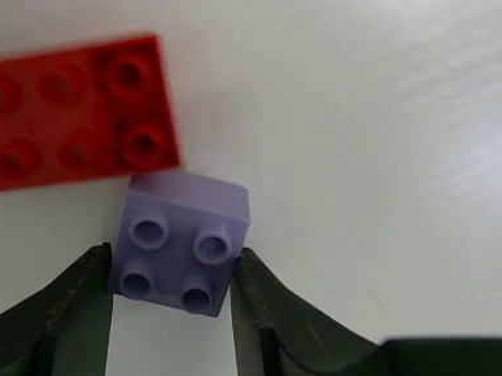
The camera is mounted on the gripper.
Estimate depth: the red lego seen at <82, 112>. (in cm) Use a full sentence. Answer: The red lego seen at <82, 112> has a depth from the camera of 11.8 centimeters.
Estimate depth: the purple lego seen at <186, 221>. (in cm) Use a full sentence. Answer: The purple lego seen at <186, 221> has a depth from the camera of 12.4 centimeters.
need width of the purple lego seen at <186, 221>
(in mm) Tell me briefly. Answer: The purple lego seen at <186, 221> is roughly 30 millimeters across.
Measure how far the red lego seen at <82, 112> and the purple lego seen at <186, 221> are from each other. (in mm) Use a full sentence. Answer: The distance of the red lego seen at <82, 112> from the purple lego seen at <186, 221> is about 36 millimeters.
